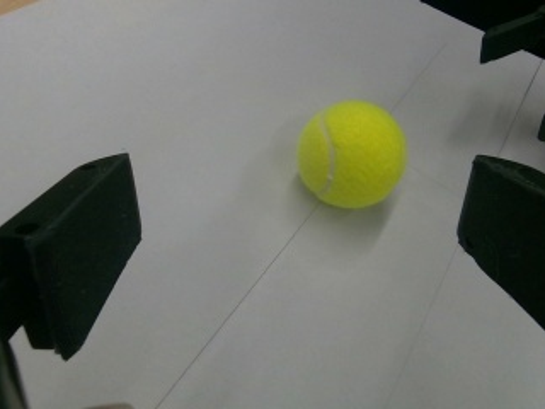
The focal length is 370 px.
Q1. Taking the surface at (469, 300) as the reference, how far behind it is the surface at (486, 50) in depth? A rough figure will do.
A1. 2 inches.

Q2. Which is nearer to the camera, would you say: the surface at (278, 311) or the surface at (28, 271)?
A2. The surface at (28, 271).

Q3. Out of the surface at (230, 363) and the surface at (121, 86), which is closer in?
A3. The surface at (230, 363).

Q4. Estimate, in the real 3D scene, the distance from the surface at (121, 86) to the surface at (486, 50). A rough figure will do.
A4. 11 inches.

